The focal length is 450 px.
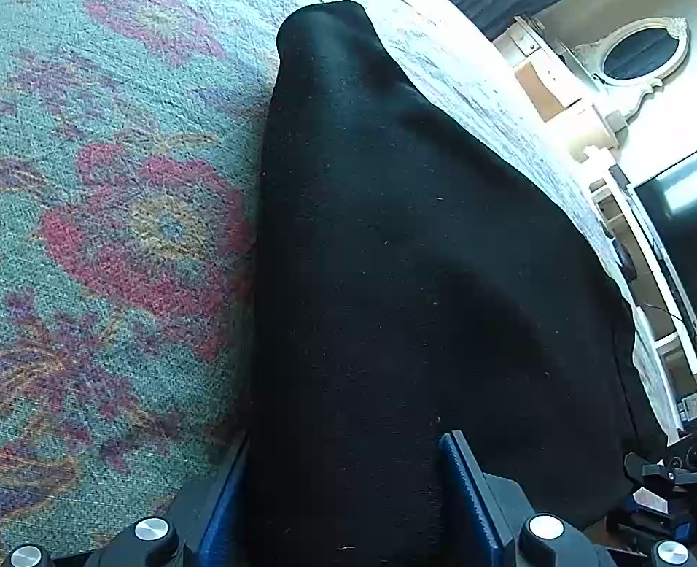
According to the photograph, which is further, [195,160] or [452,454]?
[195,160]

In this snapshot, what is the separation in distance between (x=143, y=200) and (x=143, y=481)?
7.9cm

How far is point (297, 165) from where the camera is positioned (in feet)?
0.42

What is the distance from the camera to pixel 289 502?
81mm

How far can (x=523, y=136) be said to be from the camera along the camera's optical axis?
71.1cm

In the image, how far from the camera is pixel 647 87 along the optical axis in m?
2.07

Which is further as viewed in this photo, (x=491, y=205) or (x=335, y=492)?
(x=491, y=205)

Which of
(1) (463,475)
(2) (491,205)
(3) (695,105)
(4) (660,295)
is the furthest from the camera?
(3) (695,105)

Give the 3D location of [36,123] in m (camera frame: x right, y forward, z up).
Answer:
(-0.093, 0.106, 0.051)

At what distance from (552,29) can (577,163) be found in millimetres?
1372

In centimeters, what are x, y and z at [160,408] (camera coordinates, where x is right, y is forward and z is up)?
(-4.4, 9.5, -2.8)

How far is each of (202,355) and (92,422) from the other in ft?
0.12

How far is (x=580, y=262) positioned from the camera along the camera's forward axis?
0.25m

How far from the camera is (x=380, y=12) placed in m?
0.49

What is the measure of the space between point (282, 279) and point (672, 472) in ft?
1.01

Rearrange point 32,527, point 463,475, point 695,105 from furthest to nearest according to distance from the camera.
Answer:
point 695,105
point 463,475
point 32,527

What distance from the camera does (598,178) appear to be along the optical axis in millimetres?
1978

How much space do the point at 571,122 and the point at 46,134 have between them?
96.70 inches

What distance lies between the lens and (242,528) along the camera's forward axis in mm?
85

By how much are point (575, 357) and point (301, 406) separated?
156 millimetres

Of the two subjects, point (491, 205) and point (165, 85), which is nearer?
point (165, 85)

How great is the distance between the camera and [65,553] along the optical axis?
2.48 inches

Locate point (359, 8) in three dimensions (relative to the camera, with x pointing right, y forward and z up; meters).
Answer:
(0.006, 0.206, 0.146)
